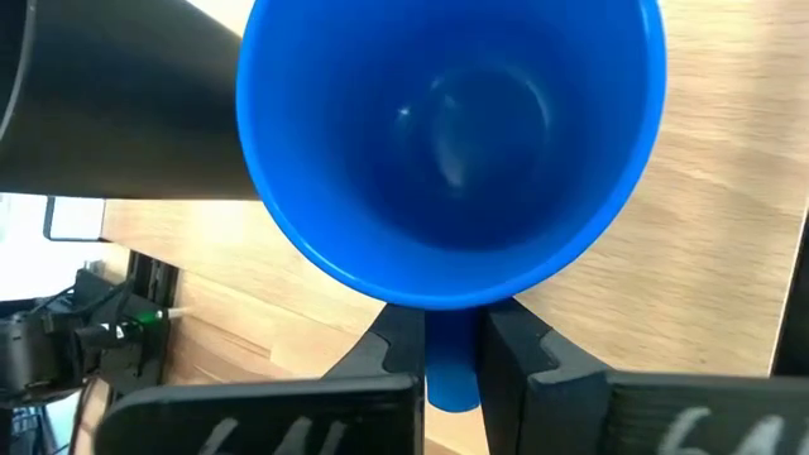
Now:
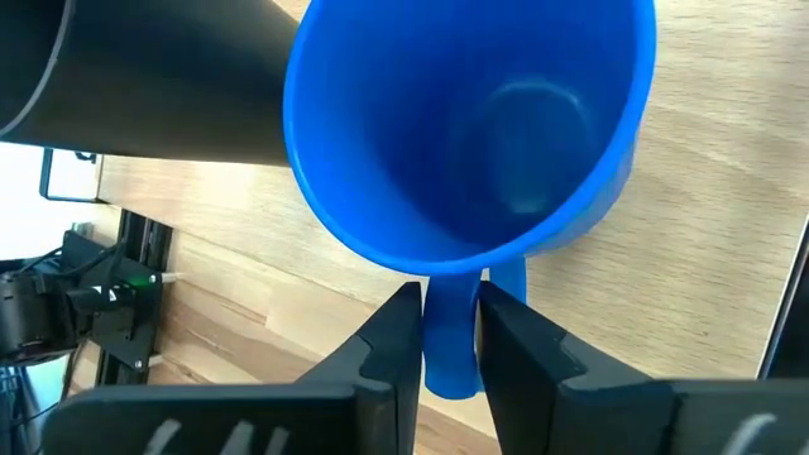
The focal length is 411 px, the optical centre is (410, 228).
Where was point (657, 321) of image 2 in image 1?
[651, 349]
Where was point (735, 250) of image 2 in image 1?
[726, 272]
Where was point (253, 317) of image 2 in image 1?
[258, 351]
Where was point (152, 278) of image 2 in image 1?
[158, 314]
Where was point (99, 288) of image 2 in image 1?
[106, 326]
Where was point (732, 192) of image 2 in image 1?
[719, 211]
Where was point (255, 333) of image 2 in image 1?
[261, 367]
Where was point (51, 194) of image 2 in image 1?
[53, 235]
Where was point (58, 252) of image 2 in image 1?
[71, 290]
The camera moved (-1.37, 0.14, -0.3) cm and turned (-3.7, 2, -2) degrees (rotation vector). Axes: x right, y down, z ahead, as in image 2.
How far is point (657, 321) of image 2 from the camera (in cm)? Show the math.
In image 1: (651, 349)
Lens distortion: small
With the camera's turn undone = (651, 349) rotated by (3.7, -2, 2) degrees = (624, 326)
Disparity in x = 624 − 657 = -33 px
Pixels from centre = 624 − 410 = 214 px
Depth = (focal length × move right − pixels from centre × move ahead) / disparity = (411 × (-1.37) − 214 × (-0.3)) / (-33) = (-563.07 − (-64.2)) / (-33) = -498.87 / (-33) = 15.1 cm
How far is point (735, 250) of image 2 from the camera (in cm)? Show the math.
In image 1: (726, 272)
Lens distortion: small
With the camera's turn undone = (726, 272) rotated by (3.7, -2, 2) degrees = (701, 255)
Disparity in x = 701 − 735 = -34 px
Pixels from centre = 701 − 410 = 291 px
Depth = (focal length × move right − pixels from centre × move ahead) / disparity = (411 × (-1.37) − 291 × (-0.3)) / (-34) = (-563.07 − (-87.3)) / (-34) = -475.77 / (-34) = 14.0 cm
